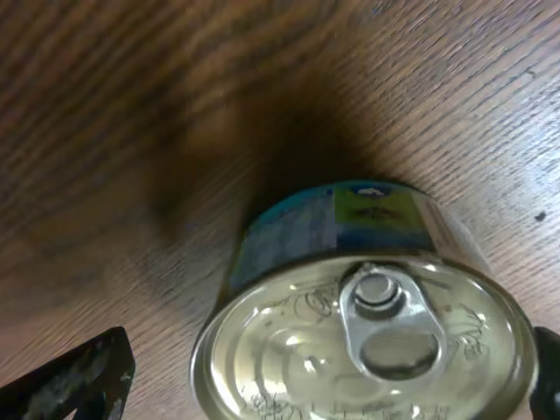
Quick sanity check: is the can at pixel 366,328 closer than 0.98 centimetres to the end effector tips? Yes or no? no
